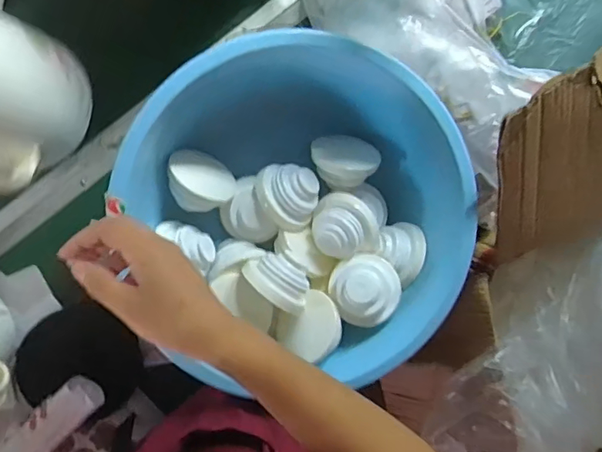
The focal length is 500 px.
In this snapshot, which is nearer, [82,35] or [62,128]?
[62,128]

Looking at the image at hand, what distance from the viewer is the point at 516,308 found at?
2.295ft

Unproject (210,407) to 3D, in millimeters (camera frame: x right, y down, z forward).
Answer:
(-99, 199, 546)

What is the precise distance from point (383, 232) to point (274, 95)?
0.204 meters

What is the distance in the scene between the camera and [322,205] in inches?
23.27

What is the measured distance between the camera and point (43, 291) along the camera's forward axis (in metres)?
0.611

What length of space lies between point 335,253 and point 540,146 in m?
0.236

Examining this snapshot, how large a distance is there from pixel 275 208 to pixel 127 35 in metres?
0.319

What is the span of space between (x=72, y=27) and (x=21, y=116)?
0.610ft

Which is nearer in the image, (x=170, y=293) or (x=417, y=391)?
(x=170, y=293)

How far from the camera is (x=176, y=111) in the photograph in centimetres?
49.5

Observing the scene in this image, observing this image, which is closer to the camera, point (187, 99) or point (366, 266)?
point (187, 99)

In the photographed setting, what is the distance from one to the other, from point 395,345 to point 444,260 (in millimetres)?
108

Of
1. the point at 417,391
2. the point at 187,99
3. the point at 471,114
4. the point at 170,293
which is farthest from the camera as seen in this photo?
the point at 417,391

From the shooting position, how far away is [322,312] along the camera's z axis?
1.818ft

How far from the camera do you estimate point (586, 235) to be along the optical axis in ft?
2.187

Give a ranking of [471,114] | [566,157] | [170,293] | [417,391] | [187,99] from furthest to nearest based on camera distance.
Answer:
[417,391]
[471,114]
[566,157]
[187,99]
[170,293]

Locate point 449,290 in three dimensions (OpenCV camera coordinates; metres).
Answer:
(0.159, 0.069, 0.544)

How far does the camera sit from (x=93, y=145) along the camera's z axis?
0.594 meters

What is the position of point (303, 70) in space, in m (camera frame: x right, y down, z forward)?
(0.002, -0.162, 0.528)

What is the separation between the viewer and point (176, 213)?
1.938 ft

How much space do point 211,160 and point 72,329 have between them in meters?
0.265

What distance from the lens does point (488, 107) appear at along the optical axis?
1.988ft
